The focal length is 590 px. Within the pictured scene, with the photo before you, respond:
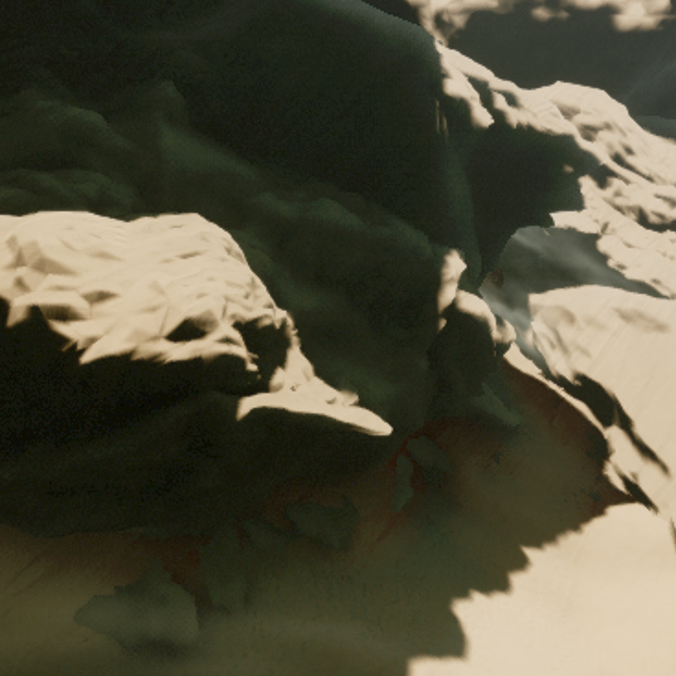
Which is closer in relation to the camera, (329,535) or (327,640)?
(327,640)

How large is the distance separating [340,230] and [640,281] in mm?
36907

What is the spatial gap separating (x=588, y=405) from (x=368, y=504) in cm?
2682

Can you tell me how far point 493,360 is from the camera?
33529mm

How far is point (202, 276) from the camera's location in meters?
16.8

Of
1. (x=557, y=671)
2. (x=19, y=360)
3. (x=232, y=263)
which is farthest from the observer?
(x=557, y=671)

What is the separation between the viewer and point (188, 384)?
16.3m

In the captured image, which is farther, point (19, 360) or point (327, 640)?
point (327, 640)

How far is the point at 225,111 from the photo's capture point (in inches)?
1091

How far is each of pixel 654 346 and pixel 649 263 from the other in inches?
401

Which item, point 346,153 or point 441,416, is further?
point 441,416

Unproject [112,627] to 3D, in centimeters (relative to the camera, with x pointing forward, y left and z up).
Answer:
(1900, 674, -865)

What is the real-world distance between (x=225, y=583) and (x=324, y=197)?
58.3 ft

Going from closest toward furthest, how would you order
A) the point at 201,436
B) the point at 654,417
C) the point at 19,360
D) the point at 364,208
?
the point at 19,360 → the point at 201,436 → the point at 364,208 → the point at 654,417

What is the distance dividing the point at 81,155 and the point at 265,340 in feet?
30.8

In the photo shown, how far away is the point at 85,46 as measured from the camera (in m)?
26.8

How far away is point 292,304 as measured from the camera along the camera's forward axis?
72.2ft

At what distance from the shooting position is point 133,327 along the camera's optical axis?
15.0 m

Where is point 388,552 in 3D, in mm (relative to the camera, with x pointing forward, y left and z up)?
(27942, -2409, -9741)

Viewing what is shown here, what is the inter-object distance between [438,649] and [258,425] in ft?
46.2

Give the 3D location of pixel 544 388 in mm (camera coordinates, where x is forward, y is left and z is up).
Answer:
(48637, -17319, -4058)

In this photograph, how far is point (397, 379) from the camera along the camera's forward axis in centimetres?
2544

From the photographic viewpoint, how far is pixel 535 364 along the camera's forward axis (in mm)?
52007
